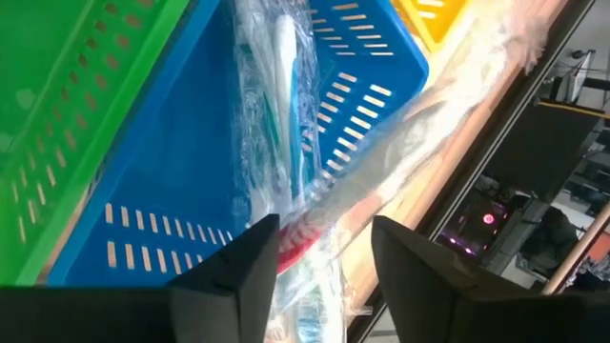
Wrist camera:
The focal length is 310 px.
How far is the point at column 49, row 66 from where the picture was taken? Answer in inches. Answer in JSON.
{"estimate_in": 4.5}
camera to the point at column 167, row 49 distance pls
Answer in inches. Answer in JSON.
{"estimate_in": 3.4}
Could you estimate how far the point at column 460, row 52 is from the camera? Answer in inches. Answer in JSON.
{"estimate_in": 10.5}
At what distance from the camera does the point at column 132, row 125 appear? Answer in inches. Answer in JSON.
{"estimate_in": 3.6}
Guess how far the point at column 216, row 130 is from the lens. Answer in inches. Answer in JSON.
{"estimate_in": 6.5}
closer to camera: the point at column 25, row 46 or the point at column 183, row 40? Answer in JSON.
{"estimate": "point at column 183, row 40"}
